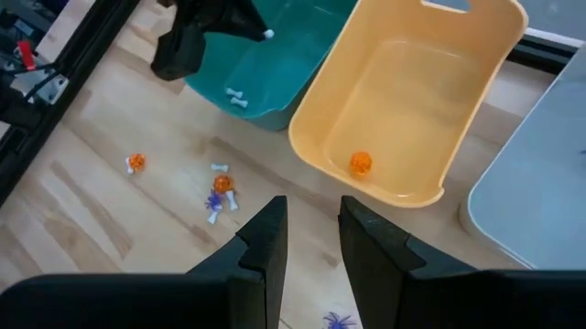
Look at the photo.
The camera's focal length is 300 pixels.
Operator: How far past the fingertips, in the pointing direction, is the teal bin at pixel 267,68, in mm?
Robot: About 319 mm
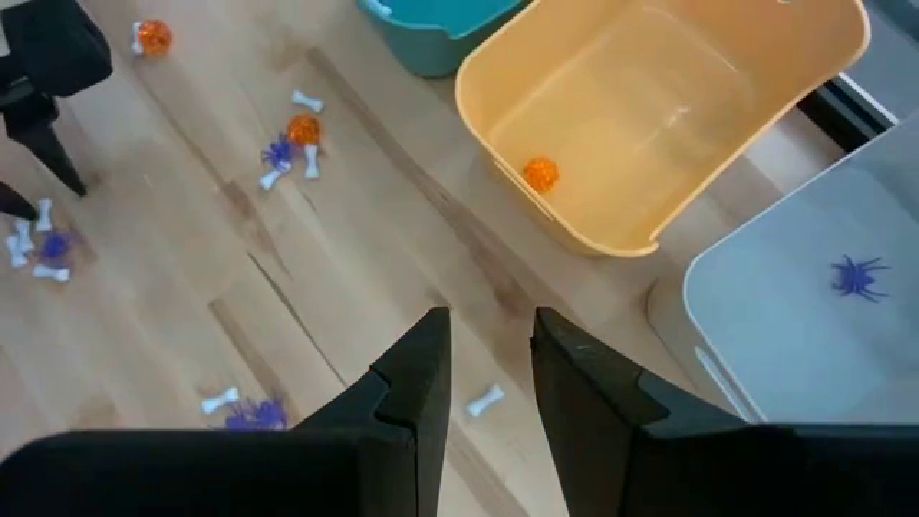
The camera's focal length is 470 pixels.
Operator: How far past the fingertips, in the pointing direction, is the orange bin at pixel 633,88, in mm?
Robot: About 250 mm
